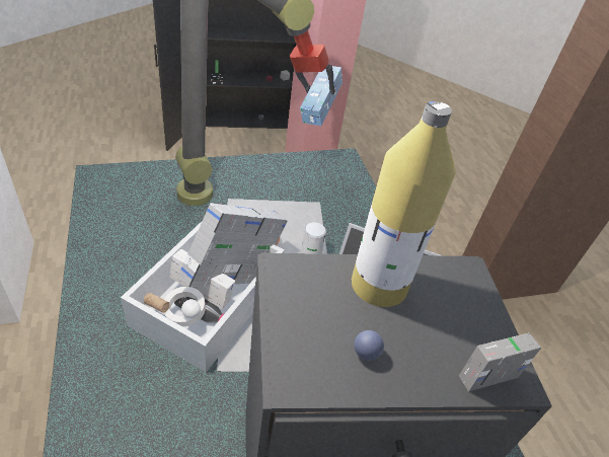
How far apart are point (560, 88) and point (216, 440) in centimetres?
160.9

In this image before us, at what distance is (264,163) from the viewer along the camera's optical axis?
75.65 inches

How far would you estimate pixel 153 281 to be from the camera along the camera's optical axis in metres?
1.336

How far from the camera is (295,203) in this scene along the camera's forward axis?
1.774 meters

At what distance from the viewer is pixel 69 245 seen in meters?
1.508

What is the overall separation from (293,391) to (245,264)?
2.500 feet

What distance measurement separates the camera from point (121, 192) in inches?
67.41

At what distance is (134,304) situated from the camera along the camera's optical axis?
48.72 inches

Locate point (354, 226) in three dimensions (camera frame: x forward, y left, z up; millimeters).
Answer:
(1442, -139, 6)

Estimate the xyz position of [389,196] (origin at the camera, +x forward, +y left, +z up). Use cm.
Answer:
(64.2, -10.6, 4.1)

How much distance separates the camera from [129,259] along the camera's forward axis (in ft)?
4.910

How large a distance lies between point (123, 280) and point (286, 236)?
525 mm

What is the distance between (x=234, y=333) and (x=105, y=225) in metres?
0.591

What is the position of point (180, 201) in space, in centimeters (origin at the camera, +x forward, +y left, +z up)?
(170.5, 42.2, 9.3)

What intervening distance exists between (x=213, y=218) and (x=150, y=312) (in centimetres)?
28.0

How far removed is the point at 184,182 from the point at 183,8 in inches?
22.67

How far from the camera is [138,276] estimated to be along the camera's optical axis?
4.777 ft

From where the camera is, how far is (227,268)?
1331 mm
